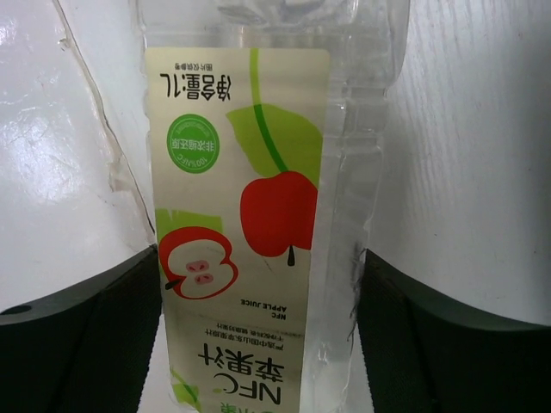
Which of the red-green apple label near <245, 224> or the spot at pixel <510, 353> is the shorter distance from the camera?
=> spot at pixel <510, 353>
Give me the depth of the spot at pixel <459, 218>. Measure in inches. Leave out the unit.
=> 6.3
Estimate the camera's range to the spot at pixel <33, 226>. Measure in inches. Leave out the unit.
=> 8.5
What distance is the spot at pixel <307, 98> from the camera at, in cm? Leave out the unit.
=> 9.5
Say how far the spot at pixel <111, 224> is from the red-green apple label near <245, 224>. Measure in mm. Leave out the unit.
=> 130
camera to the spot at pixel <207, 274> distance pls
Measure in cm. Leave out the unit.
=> 11.5
